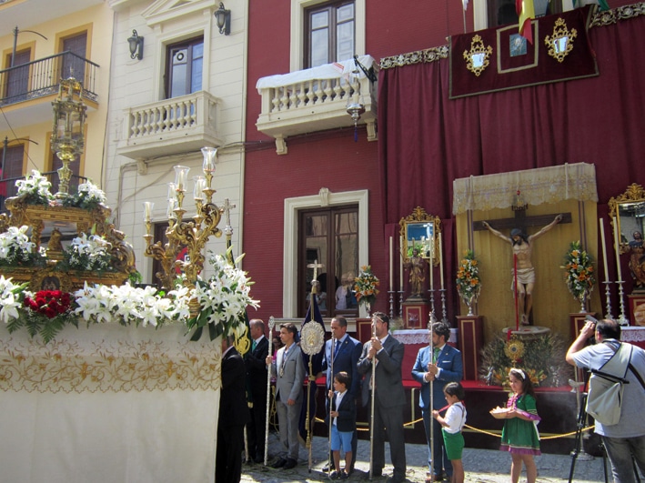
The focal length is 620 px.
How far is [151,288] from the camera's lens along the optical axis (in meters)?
5.22

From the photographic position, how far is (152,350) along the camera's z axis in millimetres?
5156

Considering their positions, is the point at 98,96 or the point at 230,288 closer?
the point at 230,288

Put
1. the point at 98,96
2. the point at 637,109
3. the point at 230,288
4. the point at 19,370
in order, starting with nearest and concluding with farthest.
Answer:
the point at 19,370 → the point at 230,288 → the point at 637,109 → the point at 98,96

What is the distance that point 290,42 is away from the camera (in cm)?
1338

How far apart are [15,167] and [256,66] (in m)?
7.85

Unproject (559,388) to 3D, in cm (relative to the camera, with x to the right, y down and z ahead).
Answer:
(302, 188, 791)

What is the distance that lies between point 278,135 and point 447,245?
4358 mm

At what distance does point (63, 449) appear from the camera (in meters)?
4.66

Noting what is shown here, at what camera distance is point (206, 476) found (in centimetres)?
520

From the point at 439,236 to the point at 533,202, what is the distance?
5.34ft

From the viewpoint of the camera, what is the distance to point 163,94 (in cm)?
1488

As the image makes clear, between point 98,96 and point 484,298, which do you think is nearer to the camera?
point 484,298

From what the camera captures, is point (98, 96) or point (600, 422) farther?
point (98, 96)

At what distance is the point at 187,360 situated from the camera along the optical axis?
17.4 ft

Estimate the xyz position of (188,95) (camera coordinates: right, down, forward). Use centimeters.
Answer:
(-288, -316, 1336)

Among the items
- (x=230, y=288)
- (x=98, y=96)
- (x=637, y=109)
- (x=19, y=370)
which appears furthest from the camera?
(x=98, y=96)

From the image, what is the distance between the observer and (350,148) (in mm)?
12328

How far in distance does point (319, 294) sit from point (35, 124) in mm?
9736

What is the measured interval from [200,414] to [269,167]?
8467 mm

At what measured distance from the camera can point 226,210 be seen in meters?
11.9

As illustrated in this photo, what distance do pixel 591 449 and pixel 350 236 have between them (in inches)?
247

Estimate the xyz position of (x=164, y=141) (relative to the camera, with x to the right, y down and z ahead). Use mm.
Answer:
(-3445, -2178, 13484)
